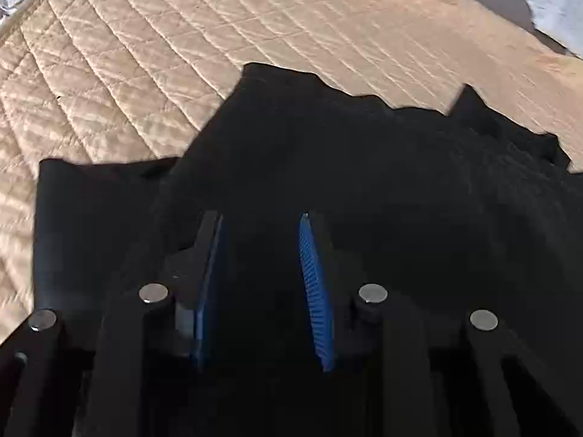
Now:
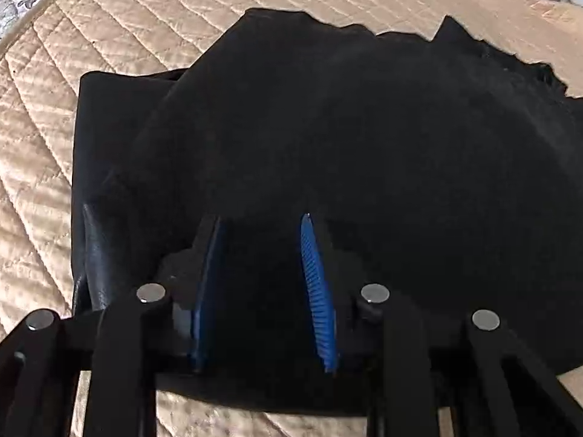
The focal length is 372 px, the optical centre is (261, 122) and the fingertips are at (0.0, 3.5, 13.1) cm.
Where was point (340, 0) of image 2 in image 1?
[349, 50]
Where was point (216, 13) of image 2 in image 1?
[209, 62]
